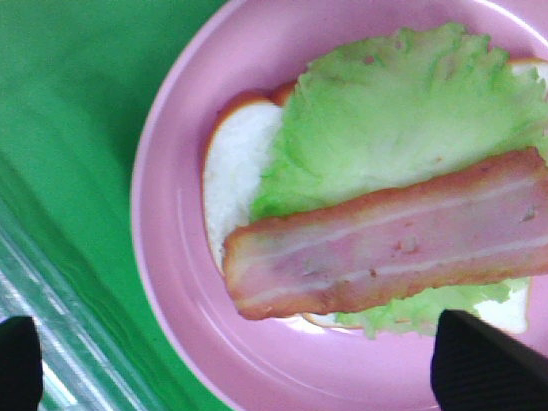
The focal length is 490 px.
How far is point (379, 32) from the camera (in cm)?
19.0
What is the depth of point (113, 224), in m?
0.226
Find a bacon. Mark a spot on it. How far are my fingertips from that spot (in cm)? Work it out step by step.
Where the fingertips would meet: pixel (235, 347), depth ≈ 12.1 cm
Bacon: pixel (398, 245), depth ≈ 18.6 cm
Forward = object depth - fingertip depth = 18.6 - 12.1 = 6.5 cm
Right of the fingertips ≈ 6.1 cm
Down from the fingertips ≈ -2.1 cm
Straight-line distance = √(forward² + right² + down²) = √(6.5² + 6.1² + (-2.1)²) = 9.2 cm
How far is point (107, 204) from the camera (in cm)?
22.4
